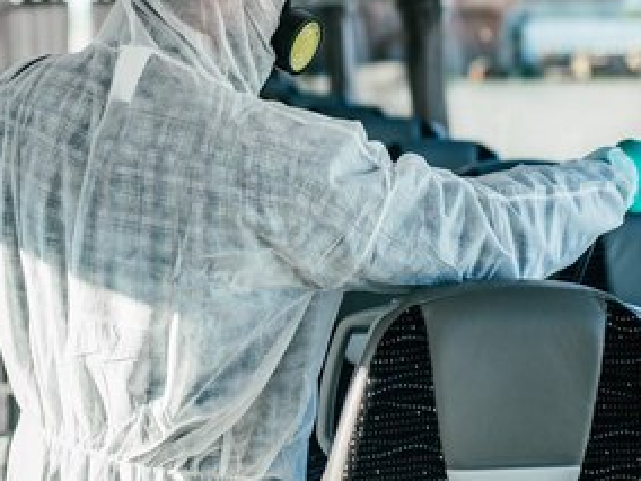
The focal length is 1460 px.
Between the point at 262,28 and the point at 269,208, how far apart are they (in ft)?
1.21

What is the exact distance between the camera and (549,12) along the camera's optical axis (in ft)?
45.4

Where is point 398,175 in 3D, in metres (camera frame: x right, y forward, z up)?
(0.12, 2.20, 0.10)

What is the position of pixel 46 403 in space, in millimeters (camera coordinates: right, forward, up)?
(-449, 2397, -266)

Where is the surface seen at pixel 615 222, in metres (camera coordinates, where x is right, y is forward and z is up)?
(0.50, 2.50, 0.03)

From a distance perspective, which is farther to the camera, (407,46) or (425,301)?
(407,46)

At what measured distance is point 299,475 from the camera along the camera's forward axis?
96.2 inches

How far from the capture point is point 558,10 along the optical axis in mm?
13400

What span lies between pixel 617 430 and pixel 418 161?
0.59m

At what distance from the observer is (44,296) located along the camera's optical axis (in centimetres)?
231

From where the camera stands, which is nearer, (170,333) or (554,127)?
(170,333)

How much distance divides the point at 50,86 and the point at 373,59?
44.4 ft

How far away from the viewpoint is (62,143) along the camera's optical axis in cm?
226

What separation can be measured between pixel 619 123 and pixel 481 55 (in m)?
3.94

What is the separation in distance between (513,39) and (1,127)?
13.8 m

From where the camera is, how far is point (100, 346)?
2.26 metres

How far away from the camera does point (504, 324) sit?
234 centimetres

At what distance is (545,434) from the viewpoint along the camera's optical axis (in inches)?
94.5

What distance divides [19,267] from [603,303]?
95 cm

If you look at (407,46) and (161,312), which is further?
(407,46)

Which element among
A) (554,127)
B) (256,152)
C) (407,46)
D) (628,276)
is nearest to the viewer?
(256,152)

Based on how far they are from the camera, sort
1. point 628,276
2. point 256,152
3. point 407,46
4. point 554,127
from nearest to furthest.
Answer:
1. point 256,152
2. point 628,276
3. point 407,46
4. point 554,127

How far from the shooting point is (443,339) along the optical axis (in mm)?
2332
